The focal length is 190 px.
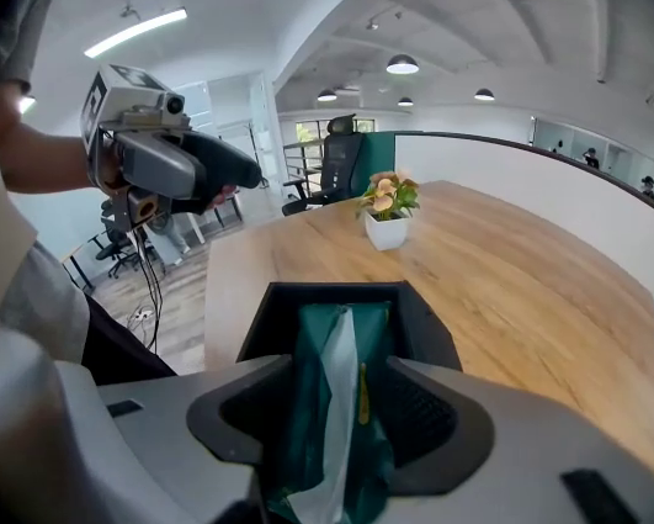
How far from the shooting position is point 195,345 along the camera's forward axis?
1.08m

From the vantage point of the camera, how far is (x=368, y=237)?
40.1 cm

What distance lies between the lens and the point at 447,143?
689mm

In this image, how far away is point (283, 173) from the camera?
335.8cm

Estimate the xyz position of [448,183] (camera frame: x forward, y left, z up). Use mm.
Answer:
(740, -575, 383)

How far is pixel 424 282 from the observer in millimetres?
272

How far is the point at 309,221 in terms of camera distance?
0.51 meters

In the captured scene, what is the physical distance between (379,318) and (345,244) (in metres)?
0.27

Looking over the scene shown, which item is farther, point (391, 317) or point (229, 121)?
point (229, 121)

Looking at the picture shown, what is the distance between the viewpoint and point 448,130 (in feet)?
13.59

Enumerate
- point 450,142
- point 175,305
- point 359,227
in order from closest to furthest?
point 359,227
point 450,142
point 175,305

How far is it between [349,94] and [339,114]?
0.68 meters

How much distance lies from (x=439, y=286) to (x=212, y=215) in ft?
11.64

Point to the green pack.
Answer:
[318,372]

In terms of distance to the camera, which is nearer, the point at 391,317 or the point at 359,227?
the point at 391,317

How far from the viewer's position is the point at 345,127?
1317 millimetres

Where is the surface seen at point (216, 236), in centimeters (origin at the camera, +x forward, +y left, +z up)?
(258.1, 166.1, 38.8)

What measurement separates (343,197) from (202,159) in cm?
142.7

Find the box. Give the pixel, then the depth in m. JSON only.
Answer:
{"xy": [271, 306], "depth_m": 0.159}
